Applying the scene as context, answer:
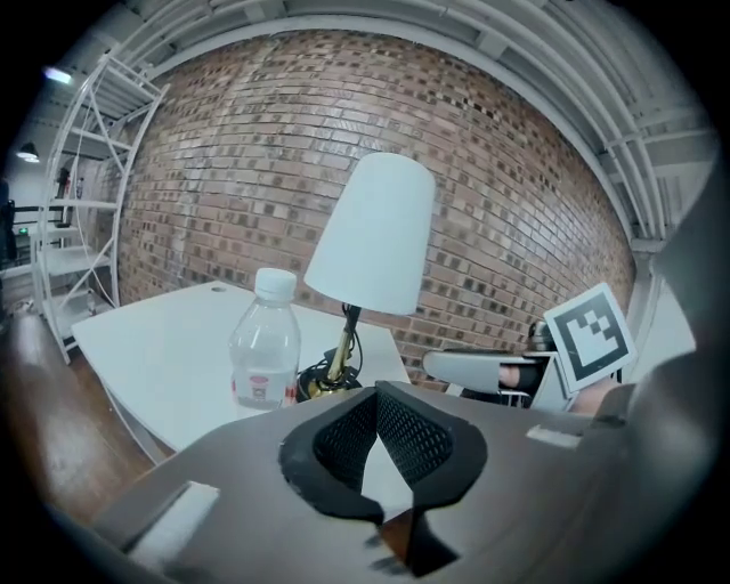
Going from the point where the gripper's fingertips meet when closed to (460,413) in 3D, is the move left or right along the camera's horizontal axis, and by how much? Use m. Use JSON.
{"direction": "right", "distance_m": 0.037}

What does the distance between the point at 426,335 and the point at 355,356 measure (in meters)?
0.405

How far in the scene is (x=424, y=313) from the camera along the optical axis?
0.709 meters

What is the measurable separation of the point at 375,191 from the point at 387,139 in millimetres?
644

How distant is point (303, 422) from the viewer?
6.4 cm

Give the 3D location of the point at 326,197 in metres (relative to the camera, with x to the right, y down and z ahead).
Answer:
(-0.159, -0.363, 0.593)

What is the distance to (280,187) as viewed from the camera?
57.2 centimetres

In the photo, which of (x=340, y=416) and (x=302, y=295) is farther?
(x=302, y=295)

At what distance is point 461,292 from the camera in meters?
0.698

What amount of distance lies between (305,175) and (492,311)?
3.343ft

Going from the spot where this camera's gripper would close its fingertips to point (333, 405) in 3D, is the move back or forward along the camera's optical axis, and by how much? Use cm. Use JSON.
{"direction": "back", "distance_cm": 2.8}

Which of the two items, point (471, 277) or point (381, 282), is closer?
point (381, 282)

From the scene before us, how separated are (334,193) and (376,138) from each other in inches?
11.43

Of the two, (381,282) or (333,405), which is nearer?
(333,405)

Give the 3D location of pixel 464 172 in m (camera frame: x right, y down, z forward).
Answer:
(0.407, -0.515, 0.587)

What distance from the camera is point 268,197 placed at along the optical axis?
577 millimetres

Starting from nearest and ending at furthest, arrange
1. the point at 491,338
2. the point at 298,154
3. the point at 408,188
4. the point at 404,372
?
the point at 408,188 < the point at 404,372 < the point at 298,154 < the point at 491,338

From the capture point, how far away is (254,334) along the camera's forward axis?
0.111 metres

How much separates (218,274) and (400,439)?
0.898 metres

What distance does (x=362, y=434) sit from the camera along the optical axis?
3.30 inches

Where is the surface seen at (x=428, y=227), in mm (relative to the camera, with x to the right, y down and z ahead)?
(70, -78, 191)

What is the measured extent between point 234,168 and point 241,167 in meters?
0.038

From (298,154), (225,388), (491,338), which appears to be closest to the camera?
(225,388)

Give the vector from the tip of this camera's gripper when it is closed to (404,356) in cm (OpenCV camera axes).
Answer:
(15.3, 23.3, 63.8)

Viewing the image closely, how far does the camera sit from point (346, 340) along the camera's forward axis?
0.816ft

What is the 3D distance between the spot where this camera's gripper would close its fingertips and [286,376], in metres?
0.078

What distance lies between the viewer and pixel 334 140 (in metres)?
0.542
